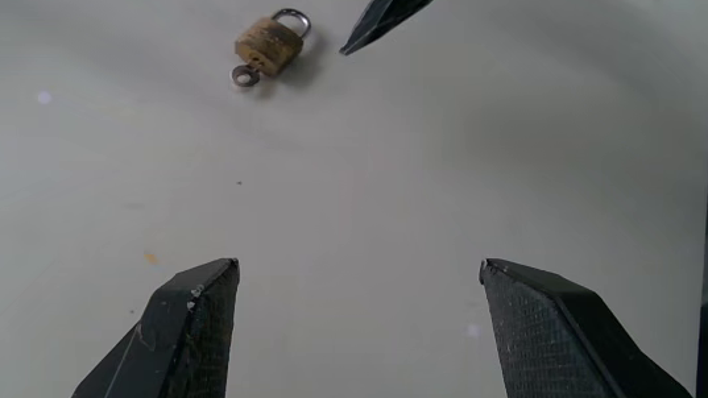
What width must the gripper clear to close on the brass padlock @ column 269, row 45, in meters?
0.024
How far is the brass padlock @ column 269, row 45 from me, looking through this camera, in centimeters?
23.6
